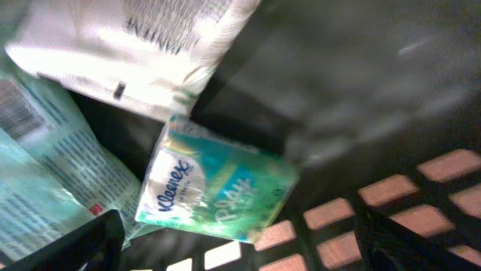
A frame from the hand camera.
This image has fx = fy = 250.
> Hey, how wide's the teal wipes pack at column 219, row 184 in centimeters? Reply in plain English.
Best guess: 5.2 centimeters.
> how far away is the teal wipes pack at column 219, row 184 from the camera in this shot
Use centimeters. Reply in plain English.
Looks like 12.2 centimeters.
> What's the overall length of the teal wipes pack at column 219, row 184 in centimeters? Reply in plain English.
Approximately 7.4 centimeters.
